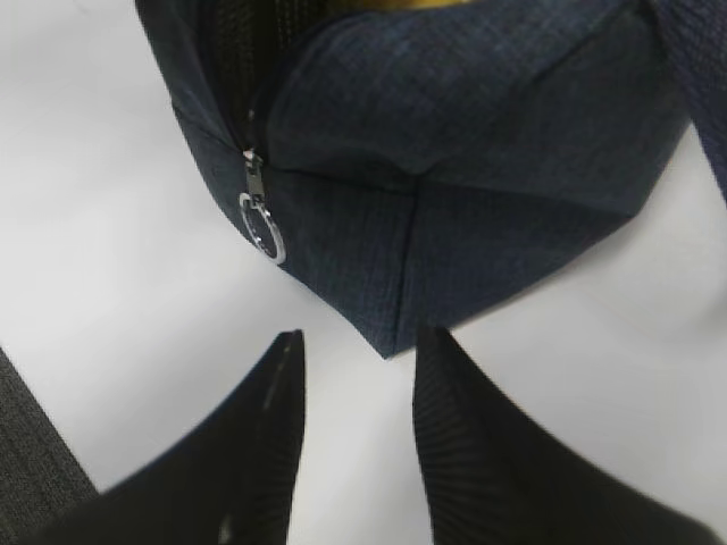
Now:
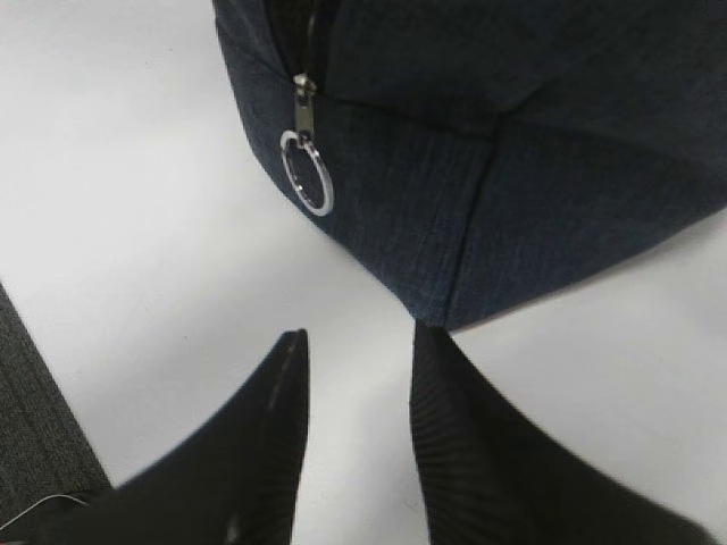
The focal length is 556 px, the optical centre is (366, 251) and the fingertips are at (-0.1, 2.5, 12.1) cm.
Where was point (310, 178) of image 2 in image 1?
[264, 232]
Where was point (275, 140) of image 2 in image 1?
[234, 199]
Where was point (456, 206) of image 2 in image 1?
[391, 248]
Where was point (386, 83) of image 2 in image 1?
[318, 157]
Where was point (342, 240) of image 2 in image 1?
[300, 279]
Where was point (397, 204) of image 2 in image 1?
[341, 249]
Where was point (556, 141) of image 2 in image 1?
[465, 192]
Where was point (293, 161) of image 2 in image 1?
[251, 217]
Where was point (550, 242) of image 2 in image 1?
[476, 270]
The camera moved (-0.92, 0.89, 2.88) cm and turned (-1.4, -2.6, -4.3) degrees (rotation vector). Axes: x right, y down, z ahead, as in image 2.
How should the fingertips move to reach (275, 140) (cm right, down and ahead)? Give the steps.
In image 1: (234, 199)
Lens distortion: small
Corrected for the turn = (234, 199) rotated by (1.4, 2.6, 4.3) degrees = (265, 177)
Disparity in y = 177 - 140 = 37 px
Pixels from centre = 177 - 251 = -74 px
Depth = (focal length × move down - pixels from centre × move ahead) / disparity = (556 × 0.89 - (-74) × 2.88) / 37 = (494.84 - (-213.12)) / 37 = 707.96 / 37 = 19.1 cm
Right of the camera = (x - centre x) × depth / focal length = (275 - 366) × 19.1 / 556 = -3.1 cm
Down from the camera = (y - centre y) × depth / focal length = (140 - 251) × 19.1 / 556 = -3.8 cm
Offset = (right, down, depth) - fingertips = (-3.1, -3.8, 19.1) - (-0.1, 2.5, 12.1) = (-3.0, -6.3, 7.0) cm
Would closing now pinch that exact spot? no
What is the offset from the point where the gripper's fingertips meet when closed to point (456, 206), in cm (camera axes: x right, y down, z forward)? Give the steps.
In image 1: (391, 248)
Lens distortion: small
Corrected for the turn = (391, 248) rotated by (1.4, 2.6, 4.3) degrees = (417, 237)
Disparity in x = 417 - 456 = -39 px
Pixels from centre = 417 - 366 = 51 px
Depth = (focal length × move right - pixels from centre × move ahead) / disparity = (556 × (-0.92) - 51 × 2.88) / (-39) = (-511.52 - 146.88) / (-39) = -658.4 / (-39) = 16.9 cm
Right of the camera = (x - centre x) × depth / focal length = (456 - 366) × 16.9 / 556 = 2.7 cm
Down from the camera = (y - centre y) × depth / focal length = (206 - 251) × 16.9 / 556 = -1.4 cm
Offset = (right, down, depth) - fingertips = (2.7, -1.4, 16.9) - (-0.1, 2.5, 12.1) = (2.8, -3.9, 4.8) cm
Would closing now pinch that exact spot? no
